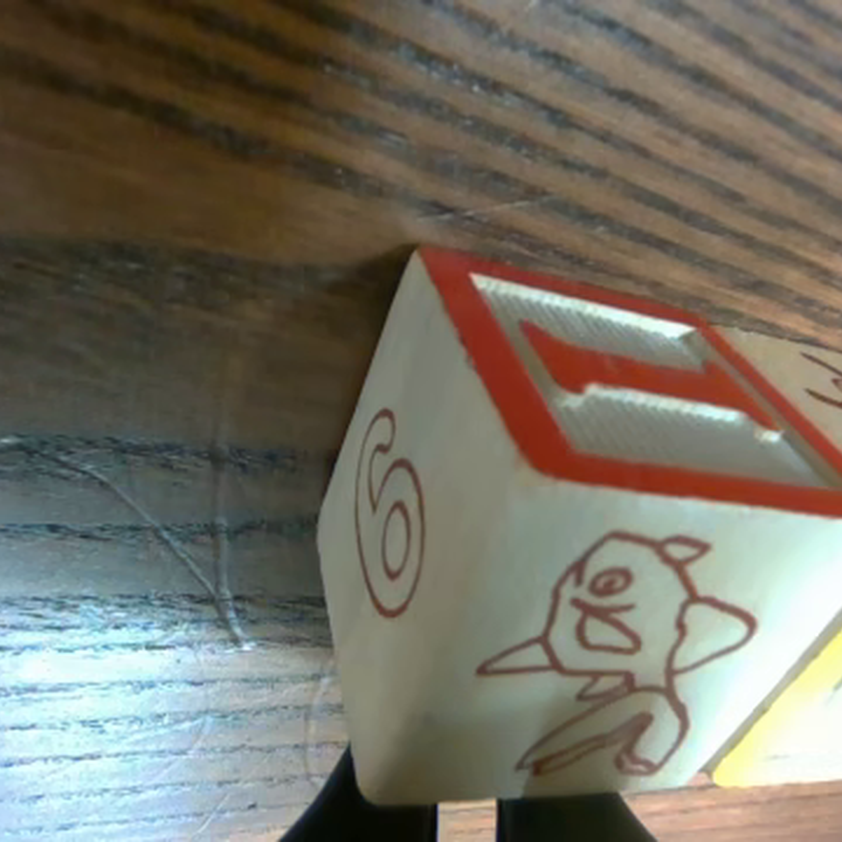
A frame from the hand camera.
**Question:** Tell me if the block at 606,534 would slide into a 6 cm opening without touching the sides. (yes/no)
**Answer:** yes

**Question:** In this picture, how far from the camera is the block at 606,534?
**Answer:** 4.2 cm

